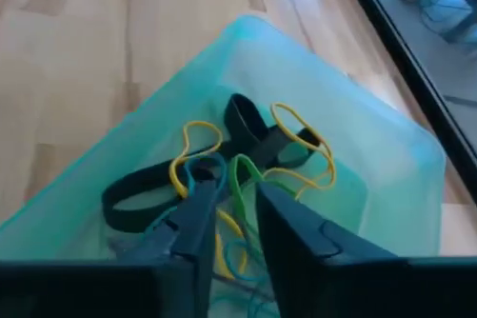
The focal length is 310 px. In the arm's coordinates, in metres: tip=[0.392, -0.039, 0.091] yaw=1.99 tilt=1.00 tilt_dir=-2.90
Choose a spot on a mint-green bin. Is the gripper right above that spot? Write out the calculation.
Mint-green bin: pixel (381, 202)
Spot straight below the gripper: (185, 267)
Gap right in the picture ≈ 0.172 m
Gap up in the picture ≈ 0.068 m
Picture right, in the arm's axes = (cos(yaw), sin(yaw)) = (cos(1.99), sin(1.99)) = (-0.407, 0.913)
Picture up, in the arm's axes = (-sin(yaw), cos(yaw)) = (-0.913, -0.407)
Move = gap right × picture right + gap up × picture up = 0.172 × (-0.407, 0.913) + 0.068 × (-0.913, -0.407) = (-0.132, 0.129) m
New position = tip + move = (0.392, -0.039) + (-0.132, 0.129) = (0.260, 0.090) m
Distance to move = √((-0.132)² + 0.129²) = 0.185 m
Lined up (within 0.02 m)? 0.185 ≥ 0.02, so no
